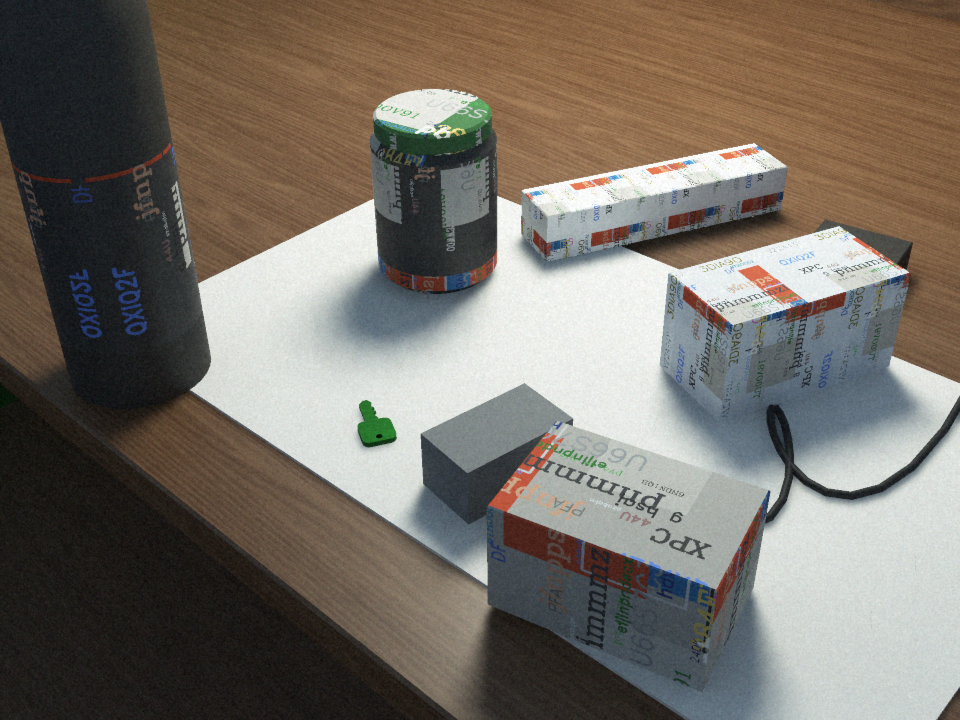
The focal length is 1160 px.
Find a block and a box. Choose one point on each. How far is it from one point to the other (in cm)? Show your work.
Block: pixel (485, 448), depth ≈ 61.5 cm
Box: pixel (781, 321), depth ≈ 66.3 cm
Difference across the image ≈ 18.3 cm
Depth difference = 66.3 - 61.5 = 4.8 cm
Distance = √(difference across the image² + depth difference²) = √(18.3² + 4.8²) = 18.9 cm
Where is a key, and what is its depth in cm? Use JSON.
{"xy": [374, 427], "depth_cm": 68.3}
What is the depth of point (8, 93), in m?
0.596
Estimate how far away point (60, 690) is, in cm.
162.2
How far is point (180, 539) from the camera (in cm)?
186.6
